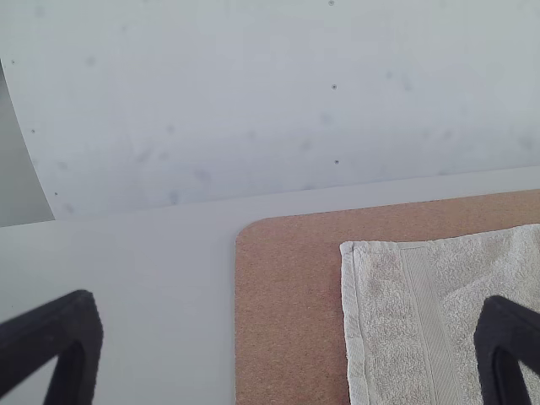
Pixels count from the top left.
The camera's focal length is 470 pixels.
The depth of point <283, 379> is 13.7in.
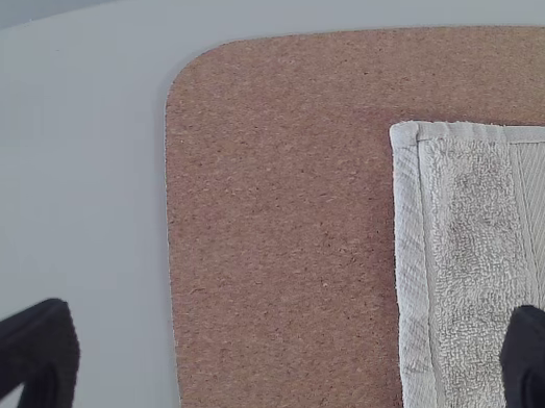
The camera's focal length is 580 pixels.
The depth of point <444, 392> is 8.7in.
